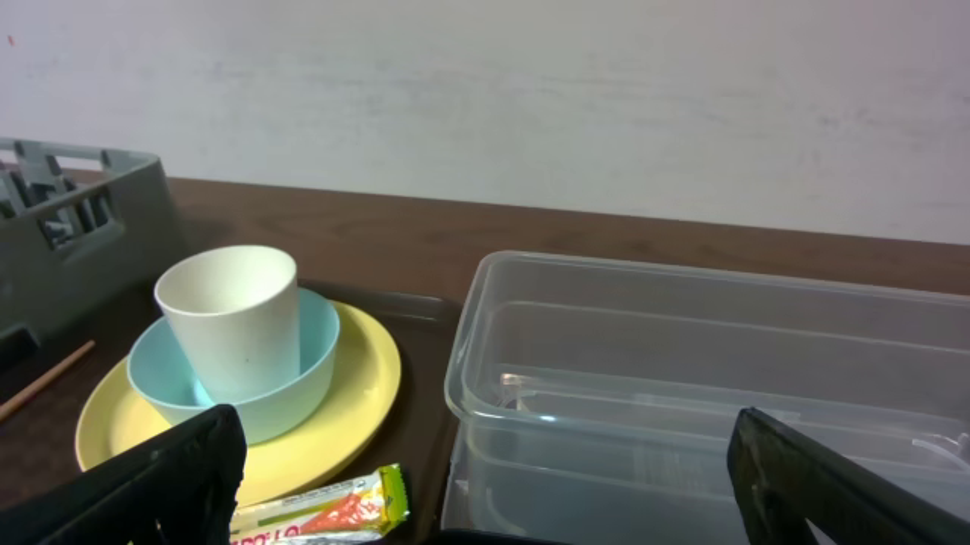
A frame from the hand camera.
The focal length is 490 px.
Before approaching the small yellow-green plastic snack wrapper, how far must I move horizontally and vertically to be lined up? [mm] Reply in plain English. The in-plane displacement between the gripper axis and the small yellow-green plastic snack wrapper amounts to 65 mm to the left and 137 mm down.
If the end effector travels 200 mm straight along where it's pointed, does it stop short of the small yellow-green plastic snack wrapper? no
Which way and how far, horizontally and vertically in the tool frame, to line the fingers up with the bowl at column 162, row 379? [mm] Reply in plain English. To line the gripper up with the bowl at column 162, row 379 in its own frame, it should move 188 mm to the left and 106 mm down.
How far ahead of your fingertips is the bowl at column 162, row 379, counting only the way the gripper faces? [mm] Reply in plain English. Along the tool axis, the bowl sits beyond the tool tip by 161 mm.
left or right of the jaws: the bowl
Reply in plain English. The side of the gripper that the bowl is on is the left.
